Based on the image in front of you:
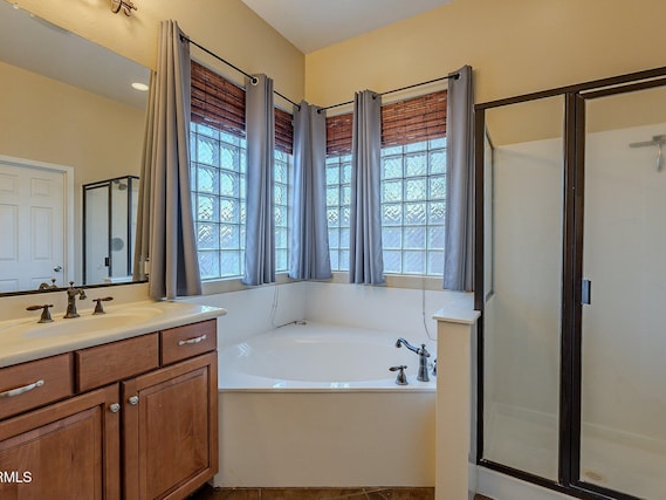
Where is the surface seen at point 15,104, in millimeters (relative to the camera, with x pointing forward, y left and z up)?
(1351, 1287, 588)

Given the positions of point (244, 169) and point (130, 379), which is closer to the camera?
point (130, 379)

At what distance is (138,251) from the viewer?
1.76m

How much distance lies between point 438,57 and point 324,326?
215cm

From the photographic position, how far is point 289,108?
110 inches

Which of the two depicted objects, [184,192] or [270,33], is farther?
[270,33]

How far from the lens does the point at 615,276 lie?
2.02 meters

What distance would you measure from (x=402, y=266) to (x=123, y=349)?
6.35 ft

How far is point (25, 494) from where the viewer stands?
97 centimetres

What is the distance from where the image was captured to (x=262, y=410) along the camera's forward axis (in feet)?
5.49

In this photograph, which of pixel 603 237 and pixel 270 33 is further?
pixel 270 33

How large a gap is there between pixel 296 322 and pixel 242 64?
1973 mm

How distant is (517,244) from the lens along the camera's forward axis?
2021 millimetres

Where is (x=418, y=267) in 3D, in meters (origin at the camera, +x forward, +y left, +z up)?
(2.58, -0.63, -0.13)

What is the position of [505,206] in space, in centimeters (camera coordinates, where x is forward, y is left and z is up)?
(196, -96, 24)

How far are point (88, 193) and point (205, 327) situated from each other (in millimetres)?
831

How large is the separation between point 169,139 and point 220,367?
128 cm

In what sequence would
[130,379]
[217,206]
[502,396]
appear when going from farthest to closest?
[217,206], [502,396], [130,379]

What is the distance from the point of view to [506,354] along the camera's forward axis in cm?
199

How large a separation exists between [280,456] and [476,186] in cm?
164

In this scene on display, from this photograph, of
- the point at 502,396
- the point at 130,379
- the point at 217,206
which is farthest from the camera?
the point at 217,206

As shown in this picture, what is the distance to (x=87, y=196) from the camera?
156cm

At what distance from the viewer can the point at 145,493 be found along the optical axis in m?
1.28
